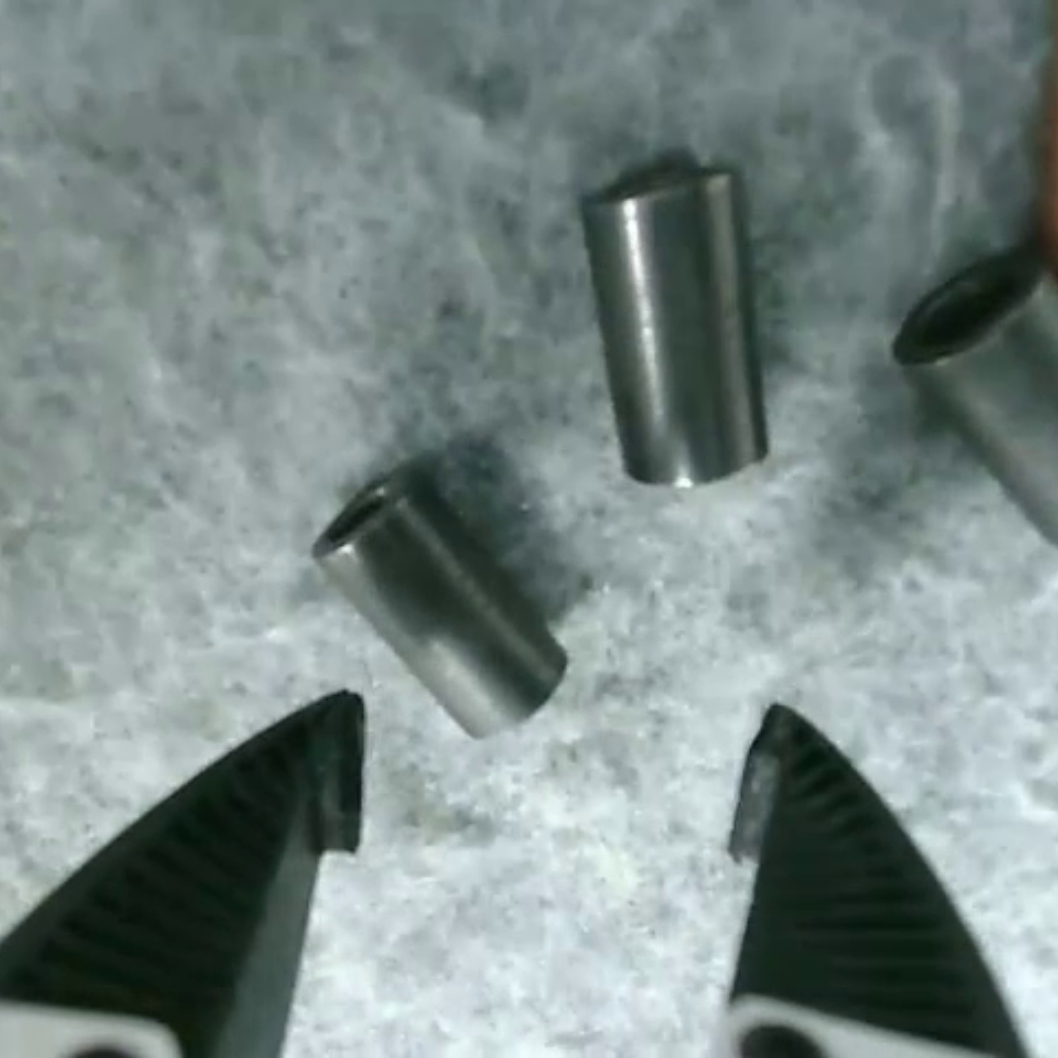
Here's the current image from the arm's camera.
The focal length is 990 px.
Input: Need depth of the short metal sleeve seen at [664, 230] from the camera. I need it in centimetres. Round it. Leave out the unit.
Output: 11
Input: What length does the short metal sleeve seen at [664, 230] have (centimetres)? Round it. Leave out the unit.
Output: 4
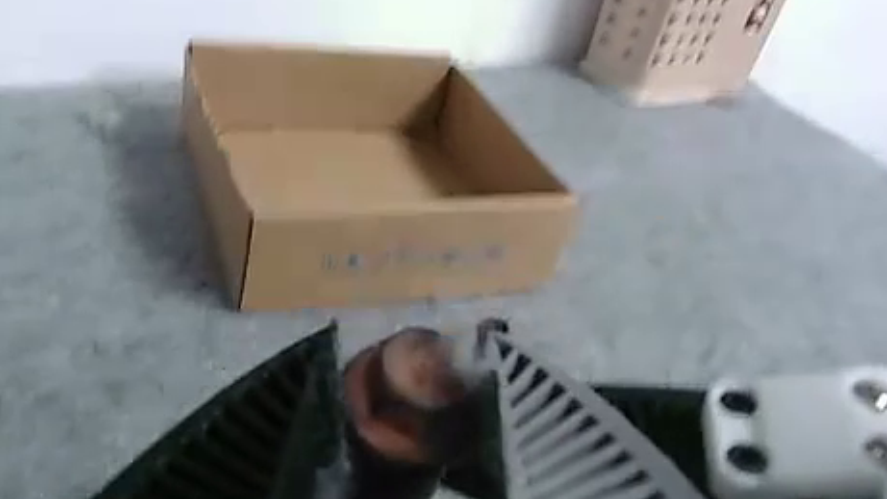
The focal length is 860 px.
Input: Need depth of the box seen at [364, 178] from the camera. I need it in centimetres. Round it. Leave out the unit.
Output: 46
